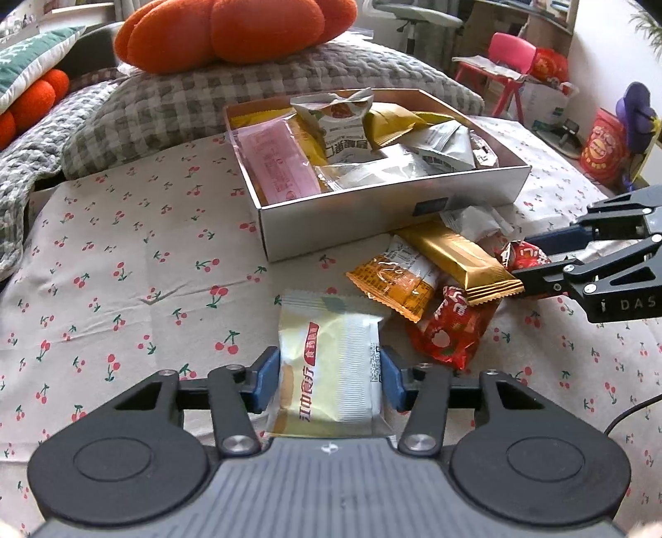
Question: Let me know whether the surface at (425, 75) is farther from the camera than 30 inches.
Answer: no

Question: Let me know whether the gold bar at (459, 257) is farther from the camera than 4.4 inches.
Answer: yes

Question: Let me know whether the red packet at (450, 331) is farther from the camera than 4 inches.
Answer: yes

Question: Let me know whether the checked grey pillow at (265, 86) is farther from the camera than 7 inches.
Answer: yes

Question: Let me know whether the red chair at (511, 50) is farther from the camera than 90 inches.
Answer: no

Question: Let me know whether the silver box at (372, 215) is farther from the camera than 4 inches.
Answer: yes

